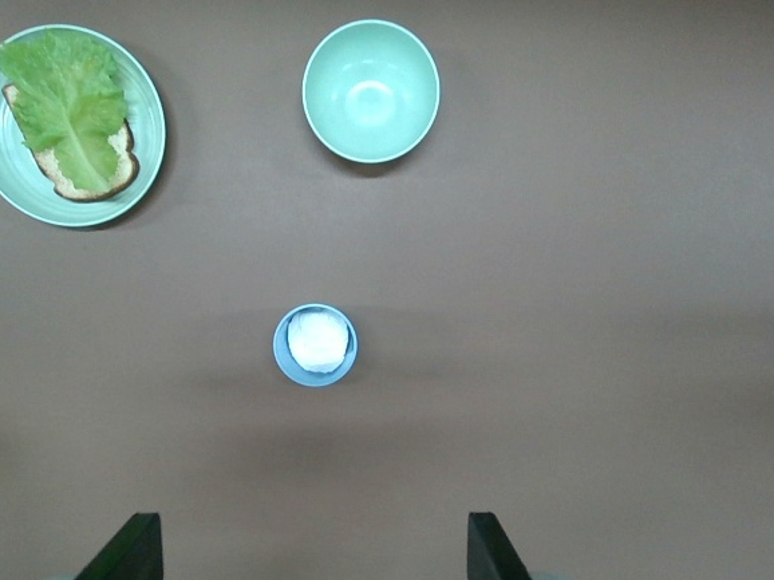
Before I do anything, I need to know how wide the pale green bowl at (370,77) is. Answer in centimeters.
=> The pale green bowl at (370,77) has a width of 13.7 centimeters.
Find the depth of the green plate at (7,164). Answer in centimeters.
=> The green plate at (7,164) has a depth from the camera of 54.1 centimeters.
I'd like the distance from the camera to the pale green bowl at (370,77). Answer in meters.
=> The estimated depth of the pale green bowl at (370,77) from the camera is 0.540 meters.
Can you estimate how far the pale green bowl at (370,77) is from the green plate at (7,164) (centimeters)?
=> The green plate at (7,164) and the pale green bowl at (370,77) are 39.2 centimeters apart.
